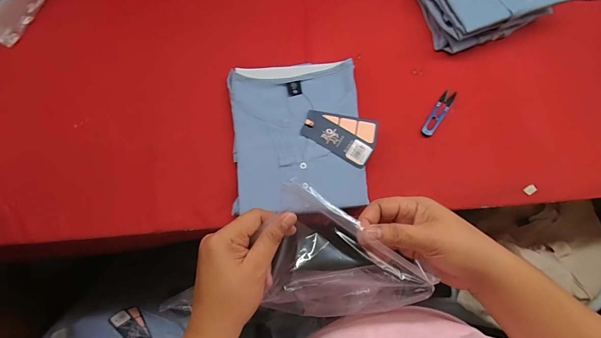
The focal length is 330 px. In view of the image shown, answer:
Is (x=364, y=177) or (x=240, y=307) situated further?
(x=364, y=177)

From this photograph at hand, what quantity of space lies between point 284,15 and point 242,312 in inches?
21.72

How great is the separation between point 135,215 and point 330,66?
0.424m

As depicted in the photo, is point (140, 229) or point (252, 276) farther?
point (140, 229)

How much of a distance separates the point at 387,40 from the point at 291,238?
0.446 m

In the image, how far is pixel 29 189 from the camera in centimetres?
57.4

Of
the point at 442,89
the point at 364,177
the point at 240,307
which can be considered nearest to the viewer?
the point at 240,307

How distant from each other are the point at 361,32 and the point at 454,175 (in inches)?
12.30

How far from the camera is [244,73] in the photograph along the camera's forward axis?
0.573 m

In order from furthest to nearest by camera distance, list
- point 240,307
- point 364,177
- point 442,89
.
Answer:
point 442,89, point 364,177, point 240,307

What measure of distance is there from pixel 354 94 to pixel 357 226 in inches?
12.20

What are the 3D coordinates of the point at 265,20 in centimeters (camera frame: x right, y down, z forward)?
(-7.0, -29.4, 64.7)

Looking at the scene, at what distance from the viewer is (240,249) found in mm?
312

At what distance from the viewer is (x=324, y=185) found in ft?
1.741

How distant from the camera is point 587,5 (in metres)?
0.632

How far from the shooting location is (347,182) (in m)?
0.534

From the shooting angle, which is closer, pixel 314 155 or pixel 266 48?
pixel 314 155

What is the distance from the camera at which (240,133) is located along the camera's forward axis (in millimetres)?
553

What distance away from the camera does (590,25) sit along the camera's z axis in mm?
642

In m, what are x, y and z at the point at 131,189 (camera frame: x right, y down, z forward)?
(-0.300, 0.037, 0.584)

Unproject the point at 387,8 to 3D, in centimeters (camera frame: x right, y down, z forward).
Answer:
(16.5, -30.5, 62.2)

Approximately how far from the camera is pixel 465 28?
541mm

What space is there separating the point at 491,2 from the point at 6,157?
34.53 inches
